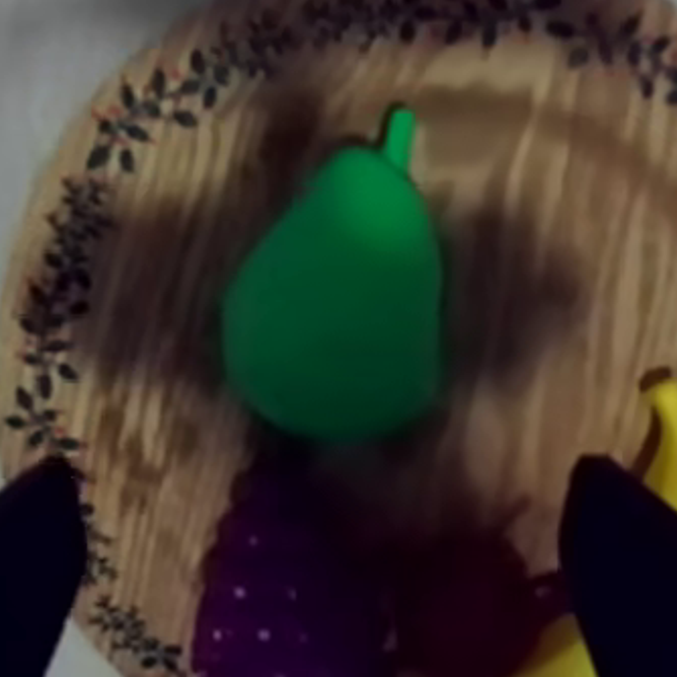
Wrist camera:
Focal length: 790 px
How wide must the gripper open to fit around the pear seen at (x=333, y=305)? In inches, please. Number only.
2.1

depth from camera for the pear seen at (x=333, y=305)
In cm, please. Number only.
20.2

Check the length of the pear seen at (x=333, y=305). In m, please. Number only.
0.077

